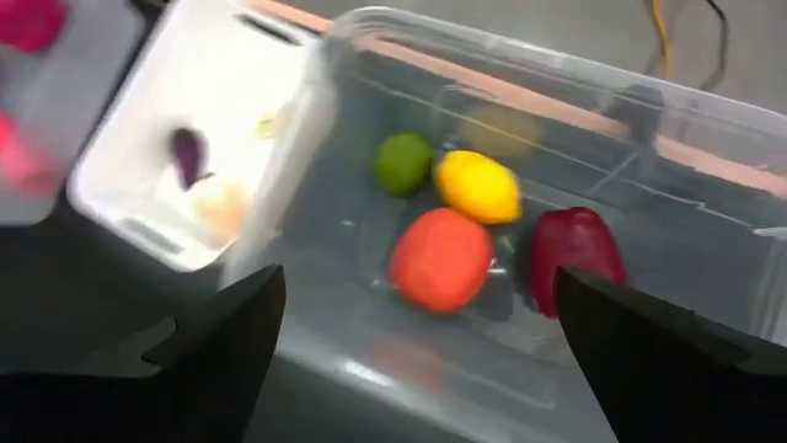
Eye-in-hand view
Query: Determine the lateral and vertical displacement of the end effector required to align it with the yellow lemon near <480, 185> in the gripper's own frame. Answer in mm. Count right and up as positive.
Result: [+55, -24]
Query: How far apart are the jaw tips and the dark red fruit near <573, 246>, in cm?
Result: 20.7
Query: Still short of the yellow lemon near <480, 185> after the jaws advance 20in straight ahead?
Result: No
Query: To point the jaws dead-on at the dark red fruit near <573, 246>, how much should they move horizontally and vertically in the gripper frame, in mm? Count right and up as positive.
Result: [+117, -60]
